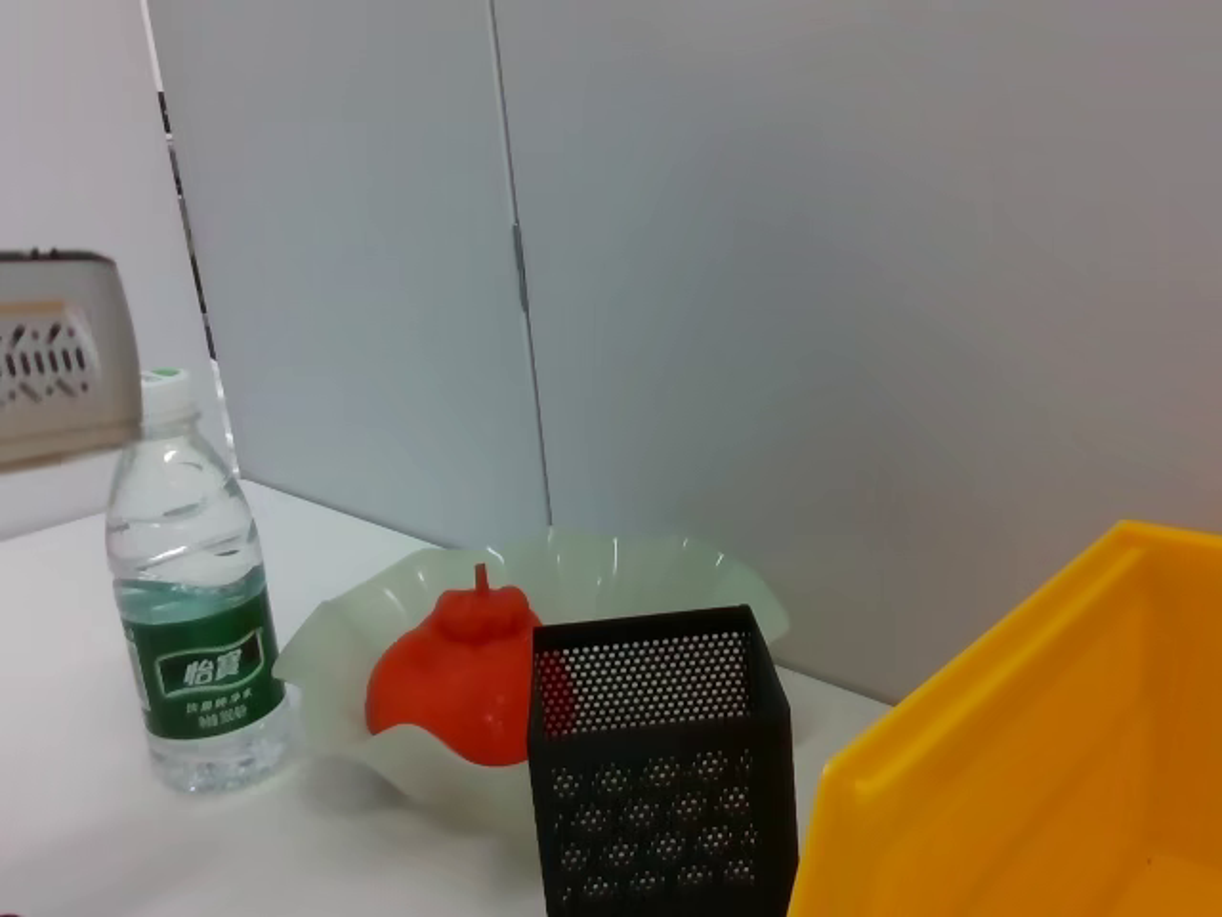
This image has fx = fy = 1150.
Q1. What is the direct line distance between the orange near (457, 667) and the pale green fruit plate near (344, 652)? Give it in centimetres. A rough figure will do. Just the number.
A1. 7

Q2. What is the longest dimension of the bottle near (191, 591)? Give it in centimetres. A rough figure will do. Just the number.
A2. 18

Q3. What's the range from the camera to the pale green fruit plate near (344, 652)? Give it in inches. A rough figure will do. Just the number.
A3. 20

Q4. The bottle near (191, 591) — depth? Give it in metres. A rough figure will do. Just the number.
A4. 0.47

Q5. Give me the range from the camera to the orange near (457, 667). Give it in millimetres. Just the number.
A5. 473

